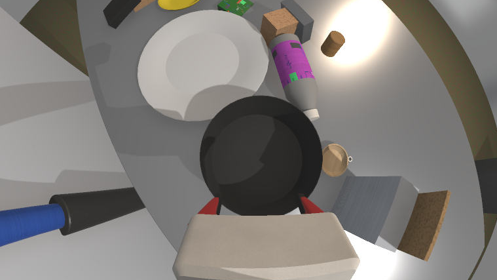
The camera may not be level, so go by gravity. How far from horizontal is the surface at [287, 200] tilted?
84 degrees
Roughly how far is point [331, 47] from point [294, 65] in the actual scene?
11.4 cm
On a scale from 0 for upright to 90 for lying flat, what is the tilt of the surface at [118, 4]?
72 degrees
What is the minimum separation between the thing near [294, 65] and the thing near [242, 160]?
1.0 cm
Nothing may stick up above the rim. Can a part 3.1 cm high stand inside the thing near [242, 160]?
yes
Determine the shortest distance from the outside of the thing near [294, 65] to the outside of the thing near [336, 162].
4.8 cm
